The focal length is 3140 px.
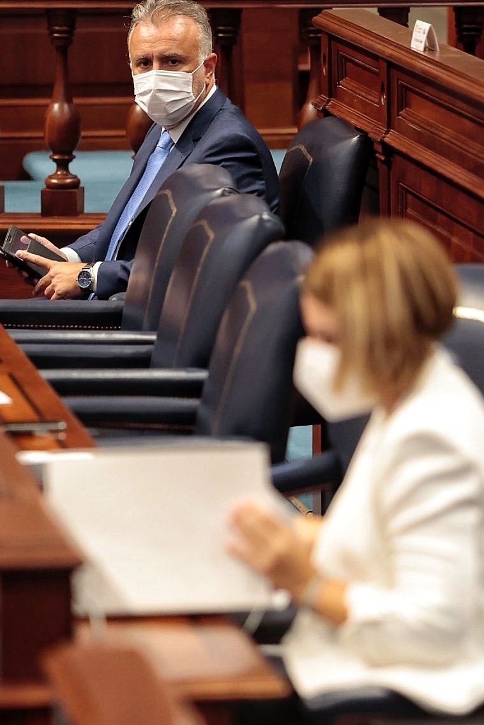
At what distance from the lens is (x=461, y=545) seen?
10.2ft

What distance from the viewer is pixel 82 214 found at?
30.1 ft

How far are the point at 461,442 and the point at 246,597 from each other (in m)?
0.27

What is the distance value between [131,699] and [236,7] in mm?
7046

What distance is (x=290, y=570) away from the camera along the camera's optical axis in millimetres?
3133

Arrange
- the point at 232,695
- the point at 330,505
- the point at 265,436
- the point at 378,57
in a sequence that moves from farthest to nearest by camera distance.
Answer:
the point at 378,57 > the point at 330,505 > the point at 265,436 > the point at 232,695

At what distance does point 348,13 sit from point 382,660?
5.05 m

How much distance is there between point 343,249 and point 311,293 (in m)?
0.06

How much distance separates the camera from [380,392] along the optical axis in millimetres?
3248

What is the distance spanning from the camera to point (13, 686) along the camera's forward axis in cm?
283

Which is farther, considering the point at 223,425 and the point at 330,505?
the point at 330,505

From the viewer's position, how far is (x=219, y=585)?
312 centimetres

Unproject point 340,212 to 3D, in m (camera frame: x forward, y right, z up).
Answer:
(6.50, 0.20, 0.31)

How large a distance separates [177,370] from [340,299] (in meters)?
2.34

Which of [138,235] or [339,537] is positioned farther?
[138,235]

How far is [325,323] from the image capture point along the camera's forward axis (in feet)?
10.6

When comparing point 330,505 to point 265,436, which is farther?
point 330,505

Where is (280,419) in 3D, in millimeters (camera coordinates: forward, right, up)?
(4777, 59, -87)

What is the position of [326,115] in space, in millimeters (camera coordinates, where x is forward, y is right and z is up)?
(7831, 211, 614)

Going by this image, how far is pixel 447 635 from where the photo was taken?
3.11 metres

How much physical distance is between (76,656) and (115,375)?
3.37 meters

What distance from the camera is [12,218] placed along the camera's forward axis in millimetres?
9049

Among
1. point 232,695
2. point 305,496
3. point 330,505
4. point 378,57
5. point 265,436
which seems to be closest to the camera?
point 232,695
